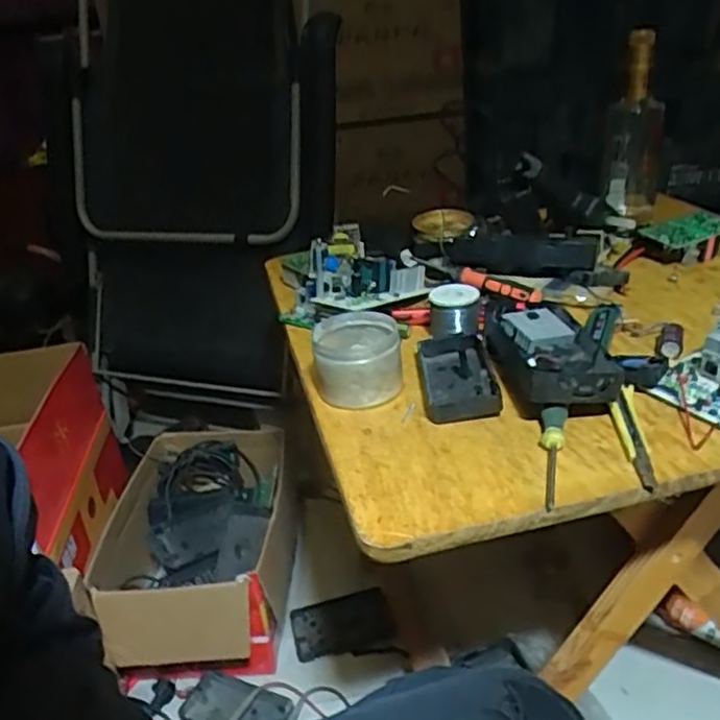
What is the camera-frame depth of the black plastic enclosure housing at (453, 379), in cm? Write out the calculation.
Opposite edges: (452, 336), (464, 421)
Physical size across the line of sight ~ 8.2 cm
Size in pixels = sqrt((464 - 452)**2 + (421 - 336)**2) = 86 px
Focal length ~ 700 px
Depth = focal length * physical size / size in pixels = 700 * 8.2 / 86 = 66.7 cm
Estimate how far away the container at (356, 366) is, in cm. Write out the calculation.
Opposite edges: (356, 311), (356, 409)
Physical size across the line of sight ~ 9.5 cm
Size in pixels = 409 - 311 = 98 px
Depth = focal length * physical size / size in pixels = 700 * 9.5 / 98 = 67.9 cm
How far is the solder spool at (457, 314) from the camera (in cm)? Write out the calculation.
Opposite edges: (454, 282), (454, 335)
Physical size across the line of sight ~ 5.6 cm
Size in pixels = 335 - 282 = 53 px
Depth = focal length * physical size / size in pixels = 700 * 5.6 / 53 = 74.0 cm
